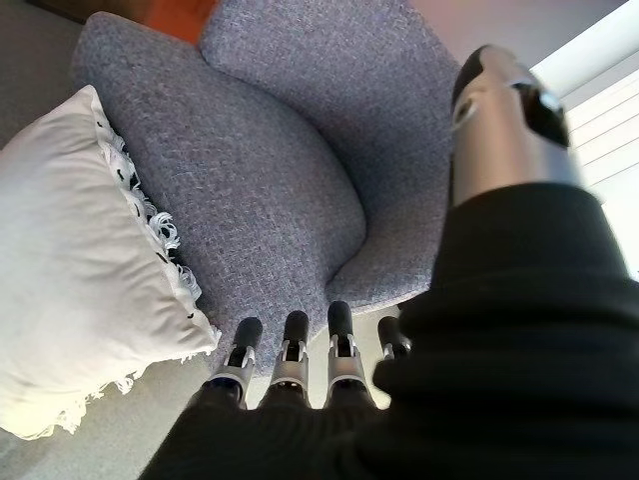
<question>How much more distant than pixel [44, 208] is pixel [545, 39]?
[a] 23.4 centimeters
[b] 39.6 centimeters</question>
<answer>[b]</answer>
<question>Along the viewing direction, how far away is pixel [33, 261]?
[a] 62.1 centimeters
[b] 33.0 centimeters</question>
<answer>[b]</answer>
<question>Which is the closer of the two, pixel [203, 210] or pixel [337, 37]?
[a] pixel [203, 210]
[b] pixel [337, 37]</question>
<answer>[a]</answer>
